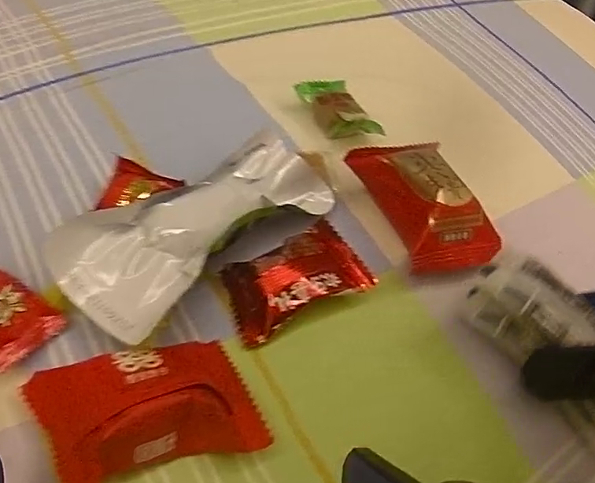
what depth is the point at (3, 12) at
32.1 centimetres
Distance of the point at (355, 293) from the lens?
22.4 centimetres
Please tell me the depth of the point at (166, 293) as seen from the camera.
18.9 centimetres
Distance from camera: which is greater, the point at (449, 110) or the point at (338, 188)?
the point at (449, 110)
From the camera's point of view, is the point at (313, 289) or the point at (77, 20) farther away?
the point at (77, 20)
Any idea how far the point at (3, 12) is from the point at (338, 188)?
24.2 centimetres
